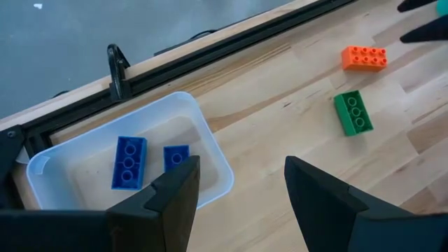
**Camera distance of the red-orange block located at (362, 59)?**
Around 0.355 m.

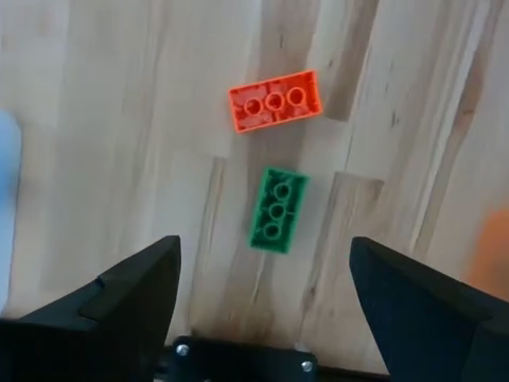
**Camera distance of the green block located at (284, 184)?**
Around 0.260 m.

